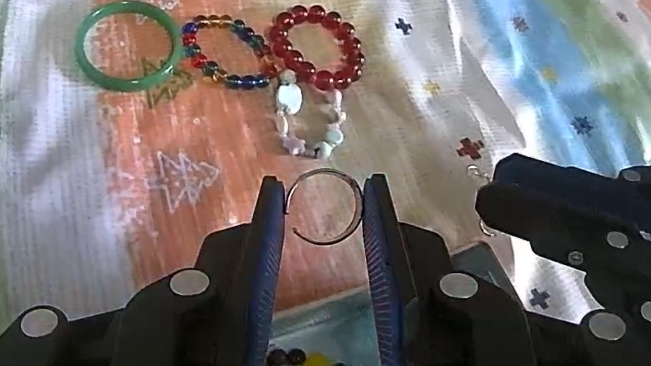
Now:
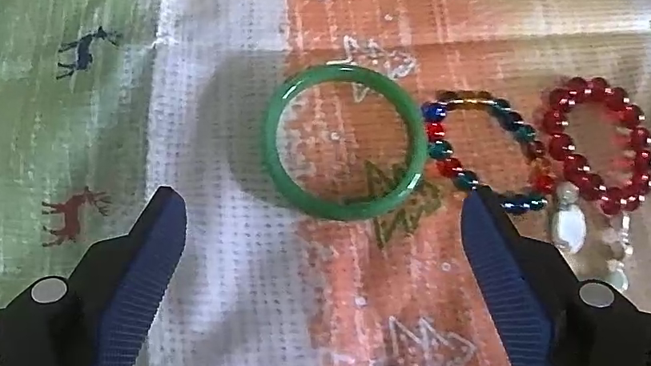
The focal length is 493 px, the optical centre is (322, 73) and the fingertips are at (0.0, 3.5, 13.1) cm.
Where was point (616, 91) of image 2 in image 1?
[331, 14]
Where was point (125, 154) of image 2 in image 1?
out of view
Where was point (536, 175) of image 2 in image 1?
[264, 66]
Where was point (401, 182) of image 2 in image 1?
[164, 69]
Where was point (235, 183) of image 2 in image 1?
[58, 72]
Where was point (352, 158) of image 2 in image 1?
[133, 56]
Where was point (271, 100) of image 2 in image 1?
[81, 25]
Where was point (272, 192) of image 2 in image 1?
[81, 76]
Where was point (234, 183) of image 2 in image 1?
[57, 71]
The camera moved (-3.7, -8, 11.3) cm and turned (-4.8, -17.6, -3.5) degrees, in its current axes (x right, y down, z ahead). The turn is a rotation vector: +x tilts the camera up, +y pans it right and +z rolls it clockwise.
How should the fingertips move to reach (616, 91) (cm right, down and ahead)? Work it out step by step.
Same point in image 1: (331, 14)
Lens distortion: too large to triangulate
Depth by eye ≈ 23.1 cm
Right of the camera ≈ 15.8 cm
Down from the camera ≈ 1.0 cm
Offset = (right, down, depth) - fingertips = (15.8, 1.0, 23.1) - (0.0, 3.5, 13.1) = (15.8, -2.5, 10.0) cm
Would the fingertips close on that exact spot? no
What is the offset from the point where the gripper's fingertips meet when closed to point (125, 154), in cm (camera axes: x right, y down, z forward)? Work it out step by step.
Same point in image 1: out of view, so can't triangulate
Depth by eye ≈ 20.3 cm
Right of the camera ≈ -8.7 cm
Down from the camera ≈ 3.6 cm
Offset = (right, down, depth) - fingertips = (-8.7, 3.6, 20.3) - (0.0, 3.5, 13.1) = (-8.7, 0.1, 7.2) cm
Would the fingertips close on that exact spot? no
